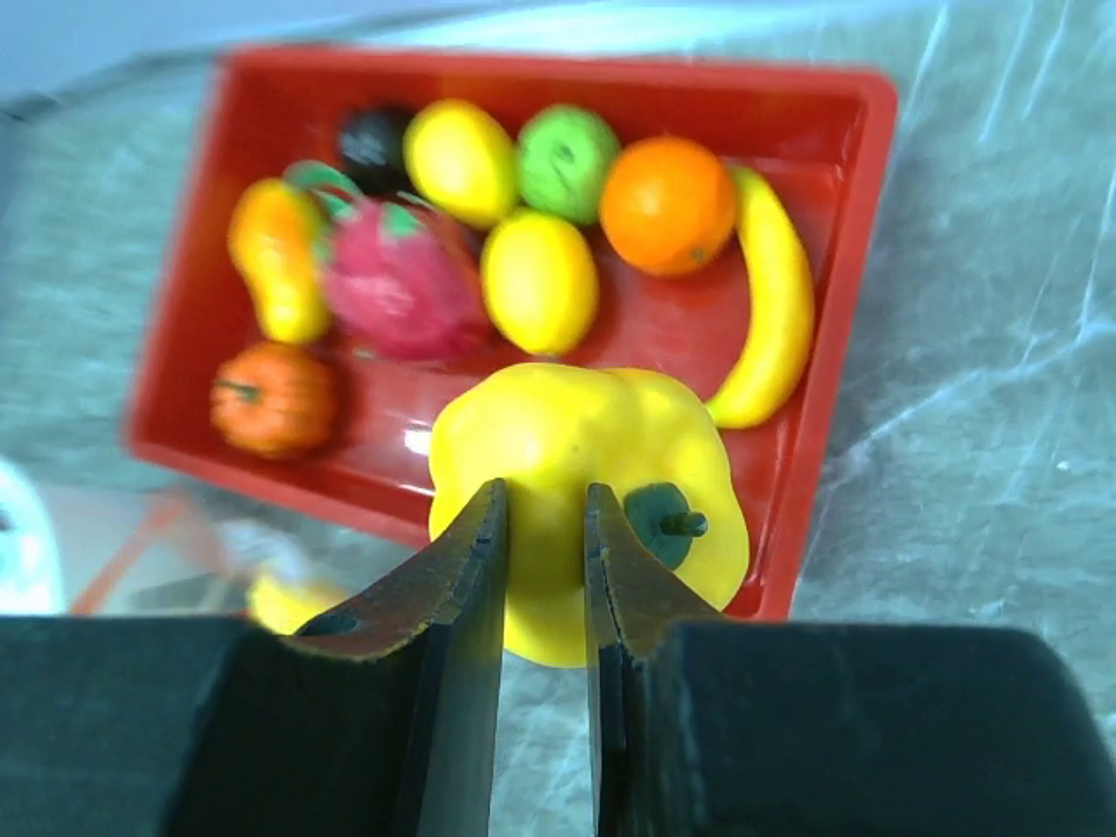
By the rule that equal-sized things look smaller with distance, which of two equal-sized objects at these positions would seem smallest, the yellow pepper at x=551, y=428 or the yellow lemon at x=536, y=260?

the yellow lemon

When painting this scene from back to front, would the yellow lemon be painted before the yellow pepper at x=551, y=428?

yes

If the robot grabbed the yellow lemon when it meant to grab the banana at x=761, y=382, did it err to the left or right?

left

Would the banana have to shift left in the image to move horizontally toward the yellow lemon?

yes

